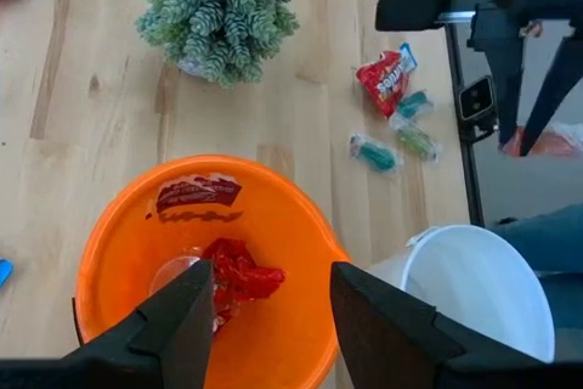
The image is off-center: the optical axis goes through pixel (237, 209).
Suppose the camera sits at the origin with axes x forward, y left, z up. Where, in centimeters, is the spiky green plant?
(32.1, 1.5, 14.9)
